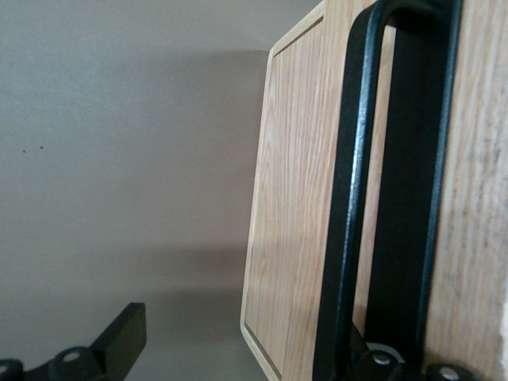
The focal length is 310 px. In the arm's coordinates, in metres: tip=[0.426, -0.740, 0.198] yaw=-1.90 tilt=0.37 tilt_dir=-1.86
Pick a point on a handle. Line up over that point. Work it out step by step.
Handle: at (425, 20)
Going straight down, the gripper lands at: (182, 219)
Offset right in the picture ~ 0.054 m
Offset up in the picture ~ 0.120 m
Picture right, in the arm's axes = (cos(yaw), sin(yaw)) = (cos(-1.90), sin(-1.90)) = (-0.323, -0.946)
Picture up, in the arm's axes = (-sin(yaw), cos(yaw)) = (0.946, -0.323)
Move = offset right * picture right + offset up * picture up = 0.054 * (-0.323, -0.946) + 0.120 * (0.946, -0.323) = (0.096, -0.090) m
Target = tip + move = (0.426, -0.740) + (0.096, -0.090) = (0.522, -0.830) m
Distance to move = sqrt(0.096**2 + (-0.090)**2) = 0.132 m
Lined up already (within 0.02 m)? 0.132 >= 0.02, so no
